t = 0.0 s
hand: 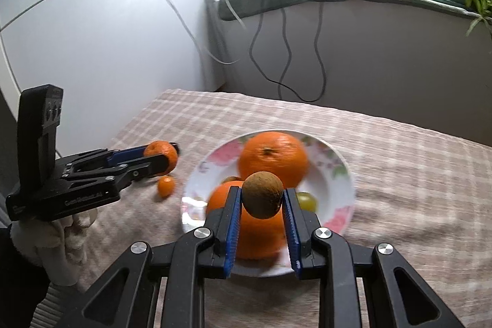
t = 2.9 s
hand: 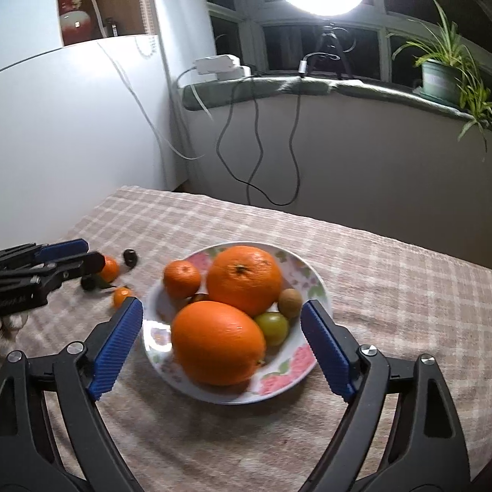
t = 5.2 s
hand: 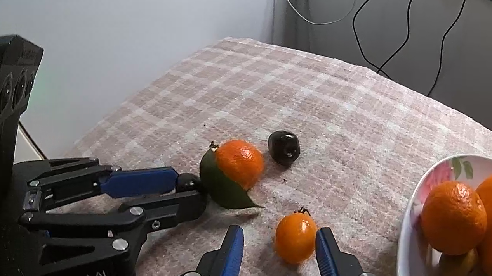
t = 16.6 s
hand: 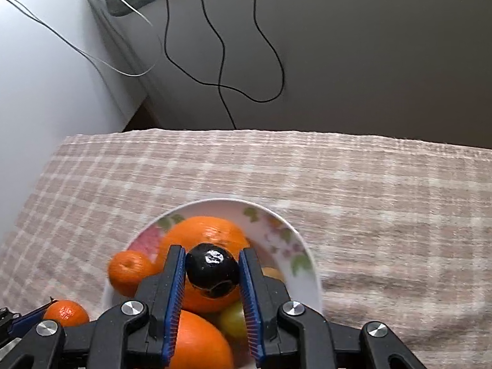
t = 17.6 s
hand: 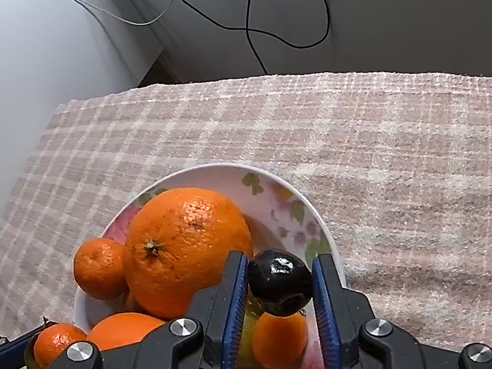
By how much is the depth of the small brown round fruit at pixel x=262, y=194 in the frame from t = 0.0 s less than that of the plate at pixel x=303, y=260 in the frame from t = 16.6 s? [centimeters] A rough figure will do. 7 centimetres
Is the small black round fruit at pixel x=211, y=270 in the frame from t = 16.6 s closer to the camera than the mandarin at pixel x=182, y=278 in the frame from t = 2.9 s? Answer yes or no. Yes
